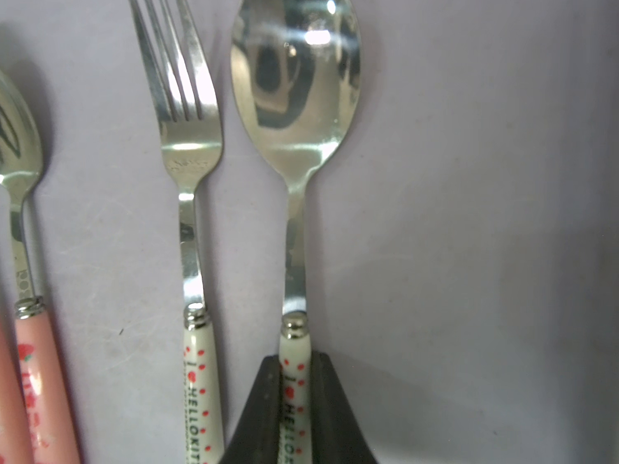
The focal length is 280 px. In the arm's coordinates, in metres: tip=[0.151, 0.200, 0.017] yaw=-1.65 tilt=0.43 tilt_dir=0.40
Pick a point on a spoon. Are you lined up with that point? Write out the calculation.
Spoon: at (295, 50)
Going straight down, the gripper lands at: (294, 370)
Gap right in the image ≈ 0.001 m
Gap up in the image ≈ 0.095 m
Image right, in the arm's axes = (cos(yaw), sin(yaw)) = (cos(-1.65), sin(-1.65)) = (-0.079, -0.997)
Image up, in the arm's axes = (-sin(yaw), cos(yaw)) = (0.997, -0.079)
Move = gap right · image right + gap up · image up = 0.001 · (-0.079, -0.997) + 0.095 · (0.997, -0.079) = (0.095, -0.009) m
New position = tip + move = (0.151, 0.200) + (0.095, -0.009) = (0.246, 0.191) m
Distance to move = √(0.095² + (-0.009)²) = 0.095 m
Lined up (within 0.02 m)? 0.095 ≥ 0.02, so no
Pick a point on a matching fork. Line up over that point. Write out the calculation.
Matching fork: at (182, 96)
Going straight down, the gripper lands at: (294, 370)
Gap right in the image ≈ -0.038 m
Gap up in the image ≈ 0.086 m
Image right, in the arm's axes = (cos(yaw), sin(yaw)) = (cos(-1.65), sin(-1.65)) = (-0.079, -0.997)
Image up, in the arm's axes = (-sin(yaw), cos(yaw)) = (0.997, -0.079)
Move = gap right · image right + gap up · image up = -0.038 · (-0.079, -0.997) + 0.086 · (0.997, -0.079) = (0.089, 0.031) m
New position = tip + move = (0.151, 0.200) + (0.089, 0.031) = (0.240, 0.231) m
Distance to move = √(0.089² + 0.031²) = 0.094 m
Lined up before moving (within 0.02 m)? 0.094 ≥ 0.02, so no
